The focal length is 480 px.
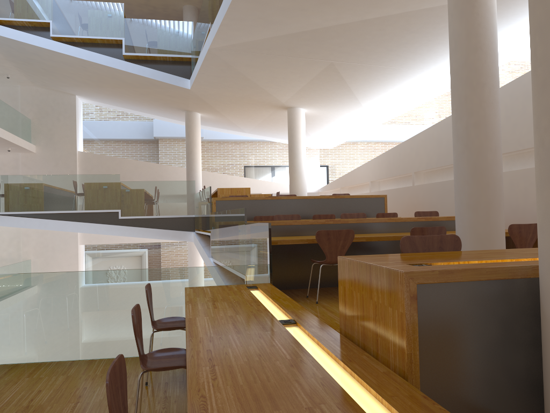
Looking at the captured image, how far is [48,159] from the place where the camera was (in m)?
14.1

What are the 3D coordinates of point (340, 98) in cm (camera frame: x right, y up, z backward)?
(139, 230, -1014)

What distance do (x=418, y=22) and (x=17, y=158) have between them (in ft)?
40.5

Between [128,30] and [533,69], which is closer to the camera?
[533,69]

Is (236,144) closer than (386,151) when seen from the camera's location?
No

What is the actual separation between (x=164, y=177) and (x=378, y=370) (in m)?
13.7

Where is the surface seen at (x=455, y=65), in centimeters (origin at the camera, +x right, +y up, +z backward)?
(169, 132, -447)

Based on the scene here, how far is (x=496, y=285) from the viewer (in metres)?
1.81

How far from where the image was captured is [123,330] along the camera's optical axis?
4179 millimetres

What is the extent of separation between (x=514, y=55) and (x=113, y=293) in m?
6.05

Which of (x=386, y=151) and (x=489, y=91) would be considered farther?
(x=386, y=151)

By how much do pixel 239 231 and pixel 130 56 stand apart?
6644mm

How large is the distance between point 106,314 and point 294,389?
2991 millimetres

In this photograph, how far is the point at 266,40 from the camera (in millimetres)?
7123

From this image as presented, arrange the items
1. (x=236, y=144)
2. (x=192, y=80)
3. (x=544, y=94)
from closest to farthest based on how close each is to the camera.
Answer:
(x=544, y=94) → (x=192, y=80) → (x=236, y=144)

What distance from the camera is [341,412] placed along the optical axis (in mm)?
1418

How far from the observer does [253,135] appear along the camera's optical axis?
15.7 metres

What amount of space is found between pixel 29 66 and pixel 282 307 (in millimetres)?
11630

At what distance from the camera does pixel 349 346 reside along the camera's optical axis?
7.04ft

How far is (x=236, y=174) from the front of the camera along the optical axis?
15.5 meters

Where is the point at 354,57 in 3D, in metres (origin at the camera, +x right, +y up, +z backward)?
(1.28, 2.39, -7.67)

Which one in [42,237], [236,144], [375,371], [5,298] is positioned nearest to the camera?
[375,371]

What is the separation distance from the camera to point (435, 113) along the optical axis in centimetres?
869
